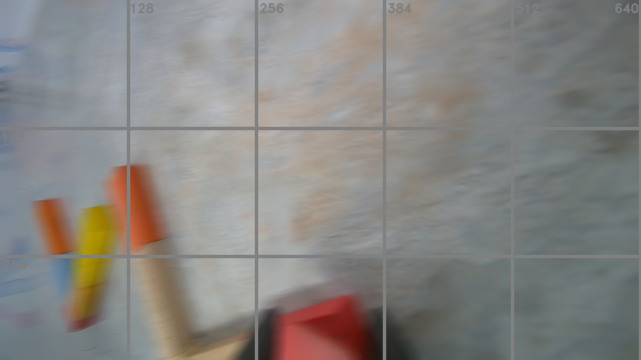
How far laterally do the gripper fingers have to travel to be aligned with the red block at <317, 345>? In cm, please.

left 0.4

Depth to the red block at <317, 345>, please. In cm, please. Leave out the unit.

9.6

